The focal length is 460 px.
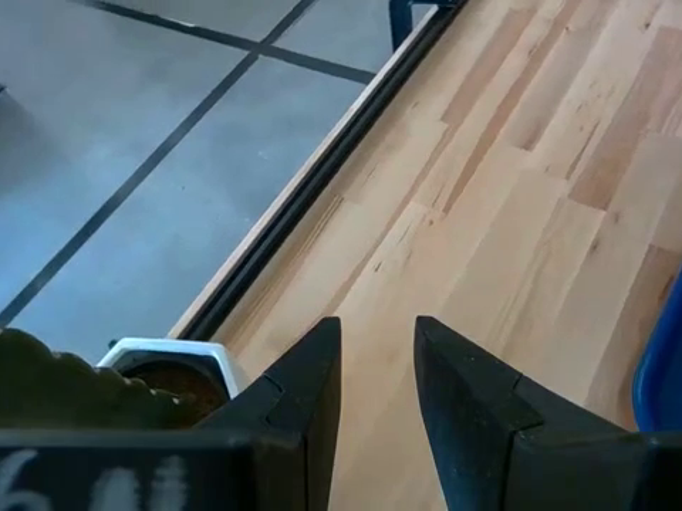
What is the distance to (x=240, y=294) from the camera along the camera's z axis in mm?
483

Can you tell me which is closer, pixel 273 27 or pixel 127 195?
pixel 127 195

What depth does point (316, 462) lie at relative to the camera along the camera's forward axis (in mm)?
66

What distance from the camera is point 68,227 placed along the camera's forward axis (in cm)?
184.3

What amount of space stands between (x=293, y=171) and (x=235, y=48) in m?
0.906

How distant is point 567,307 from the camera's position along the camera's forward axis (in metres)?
0.409

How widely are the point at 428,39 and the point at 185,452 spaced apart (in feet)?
2.204

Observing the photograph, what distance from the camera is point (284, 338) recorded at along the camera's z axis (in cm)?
45.1

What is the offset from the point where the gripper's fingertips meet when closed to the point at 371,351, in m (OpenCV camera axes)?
(0.018, 0.069, 0.317)

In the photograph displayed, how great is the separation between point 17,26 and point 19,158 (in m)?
1.266

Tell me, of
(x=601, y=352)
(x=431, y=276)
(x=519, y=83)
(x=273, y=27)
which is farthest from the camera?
(x=273, y=27)

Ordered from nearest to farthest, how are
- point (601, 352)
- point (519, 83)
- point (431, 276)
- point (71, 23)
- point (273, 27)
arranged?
1. point (601, 352)
2. point (431, 276)
3. point (519, 83)
4. point (273, 27)
5. point (71, 23)

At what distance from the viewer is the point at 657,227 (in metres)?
0.430

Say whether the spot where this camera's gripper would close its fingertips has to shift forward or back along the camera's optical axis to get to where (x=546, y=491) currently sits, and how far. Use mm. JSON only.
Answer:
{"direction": "back", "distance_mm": 57}

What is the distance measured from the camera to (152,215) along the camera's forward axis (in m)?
1.773

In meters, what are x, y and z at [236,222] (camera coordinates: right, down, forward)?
(-0.377, -0.120, 1.665)

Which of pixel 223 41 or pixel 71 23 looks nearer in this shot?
pixel 223 41

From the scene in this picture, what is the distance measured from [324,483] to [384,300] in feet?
1.227

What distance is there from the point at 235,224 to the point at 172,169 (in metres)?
0.450

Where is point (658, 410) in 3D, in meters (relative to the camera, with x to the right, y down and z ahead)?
(0.246, 0.120, 0.351)

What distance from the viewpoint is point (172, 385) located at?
307mm

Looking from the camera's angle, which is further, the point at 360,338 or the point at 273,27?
the point at 273,27

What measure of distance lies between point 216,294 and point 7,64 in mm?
3002

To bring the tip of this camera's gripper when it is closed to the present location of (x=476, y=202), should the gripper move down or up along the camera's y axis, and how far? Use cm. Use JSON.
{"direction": "up", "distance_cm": 7.6}

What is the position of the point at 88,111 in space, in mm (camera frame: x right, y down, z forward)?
(-1223, -699, 2221)

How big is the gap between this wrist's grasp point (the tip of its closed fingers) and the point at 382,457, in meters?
0.307

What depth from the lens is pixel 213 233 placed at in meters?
1.661
